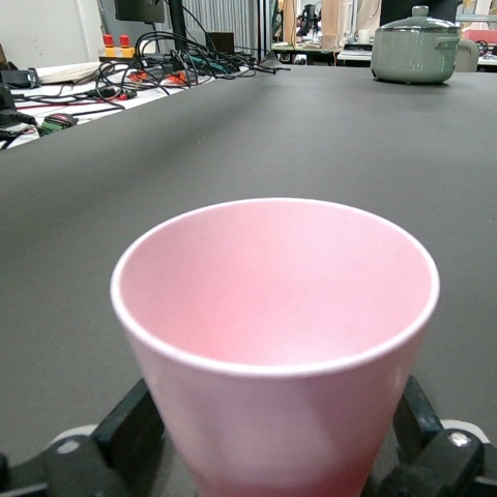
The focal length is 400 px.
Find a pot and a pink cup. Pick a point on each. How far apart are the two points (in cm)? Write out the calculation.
Pot: pixel (413, 51), depth ≈ 108.0 cm
Pink cup: pixel (273, 315), depth ≈ 14.2 cm
Difference across the image ≈ 64.5 cm
Depth difference = 108.0 - 14.2 = 93.8 cm
Straight-line distance = √(difference across the image² + depth difference²) = √(64.5² + 93.8²) = 113.8 cm
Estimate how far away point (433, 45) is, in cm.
106.6
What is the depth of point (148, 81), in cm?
105.0
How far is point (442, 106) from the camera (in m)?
0.816
